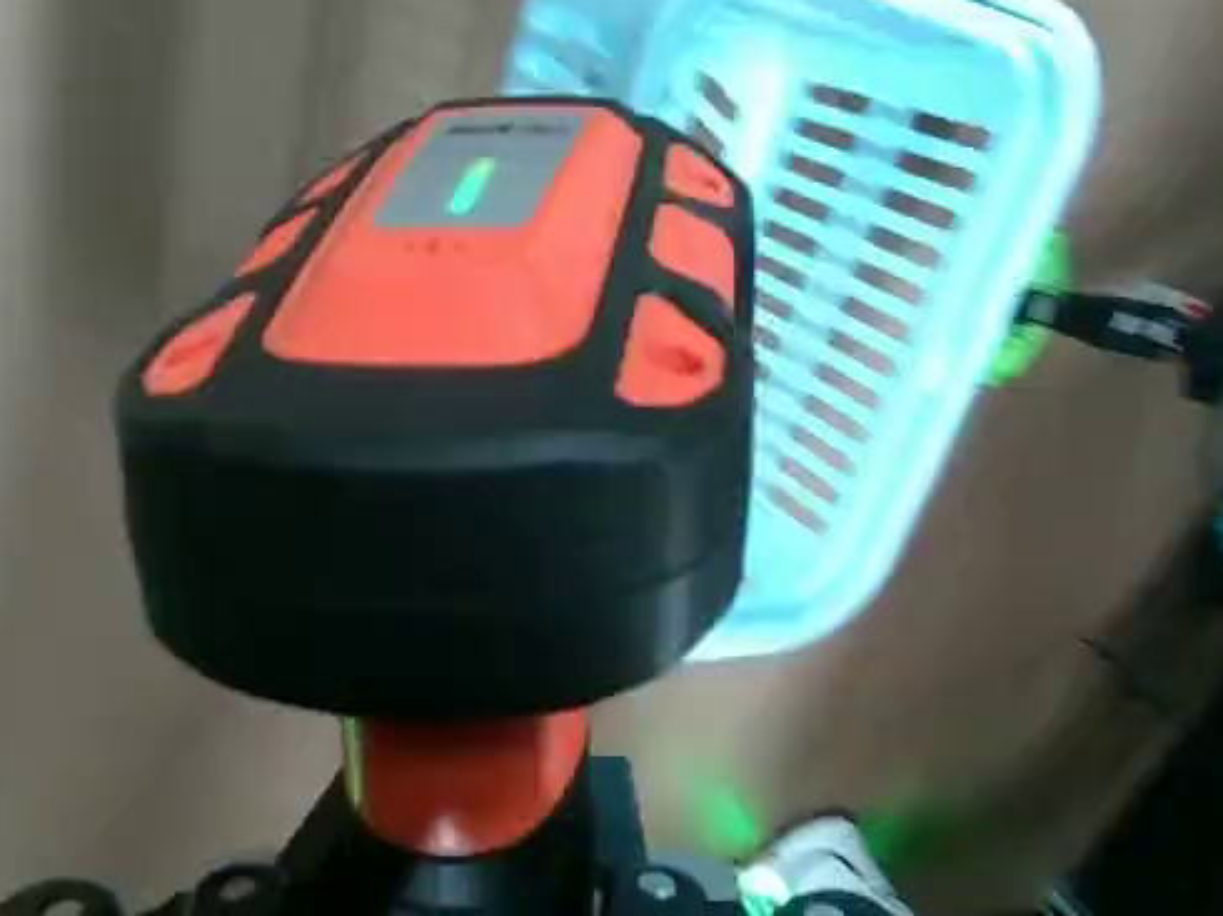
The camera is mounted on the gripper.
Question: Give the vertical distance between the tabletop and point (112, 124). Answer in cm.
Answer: 0.0 centimetres

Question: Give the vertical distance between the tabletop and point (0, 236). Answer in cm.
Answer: 0.0 centimetres

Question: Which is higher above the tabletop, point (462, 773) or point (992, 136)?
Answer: Point (462, 773)

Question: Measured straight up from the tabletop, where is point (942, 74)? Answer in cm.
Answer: 12.7 centimetres

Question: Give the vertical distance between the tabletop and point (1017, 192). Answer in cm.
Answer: 17.4 centimetres

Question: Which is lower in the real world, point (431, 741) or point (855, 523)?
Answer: Point (855, 523)

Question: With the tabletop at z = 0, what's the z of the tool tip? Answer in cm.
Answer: 38.3 centimetres

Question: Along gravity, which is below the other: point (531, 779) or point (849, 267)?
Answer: Point (849, 267)

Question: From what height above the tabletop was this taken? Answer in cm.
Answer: 48.0 centimetres

